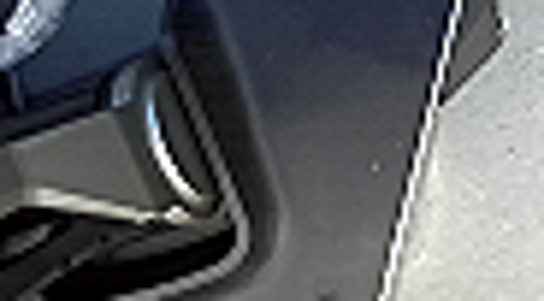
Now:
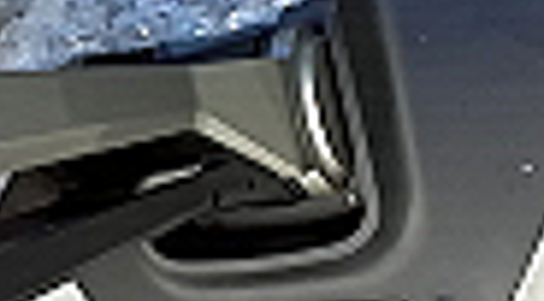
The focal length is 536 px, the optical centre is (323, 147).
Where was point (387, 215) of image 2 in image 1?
[259, 230]
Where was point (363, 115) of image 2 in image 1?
[219, 142]
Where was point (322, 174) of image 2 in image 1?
[184, 207]
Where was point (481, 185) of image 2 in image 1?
[340, 188]
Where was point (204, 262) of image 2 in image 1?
out of view
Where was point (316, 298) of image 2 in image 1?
out of view
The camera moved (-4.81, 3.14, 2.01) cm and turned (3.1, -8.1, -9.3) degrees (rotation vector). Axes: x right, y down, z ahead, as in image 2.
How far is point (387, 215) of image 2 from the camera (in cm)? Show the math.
In image 1: (259, 230)
Lens distortion: small
Corrected for the turn = (259, 230) rotated by (-3.1, 8.1, 9.3) degrees = (320, 254)
Parallax in x = 320 - 387 = -67 px
Pixels from centre = 320 - 323 = -3 px
Depth = (focal length · move right - pixels from centre · move ahead) / parallax = (536 · (-4.81) - (-3) · 2.01) / (-67) = (-2578.16 - (-6.03)) / (-67) = -2572.13 / (-67) = 38.4 cm
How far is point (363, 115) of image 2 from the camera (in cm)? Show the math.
In image 1: (219, 142)
Lens distortion: small
Corrected for the turn = (219, 142) rotated by (-3.1, 8.1, 9.3) degrees = (296, 160)
Parallax in x = 296 - 363 = -67 px
Pixels from centre = 296 - 323 = -27 px
Depth = (focal length · move right - pixels from centre · move ahead) / parallax = (536 · (-4.81) - (-27) · 2.01) / (-67) = (-2578.16 - (-54.27)) / (-67) = -2523.89 / (-67) = 37.7 cm
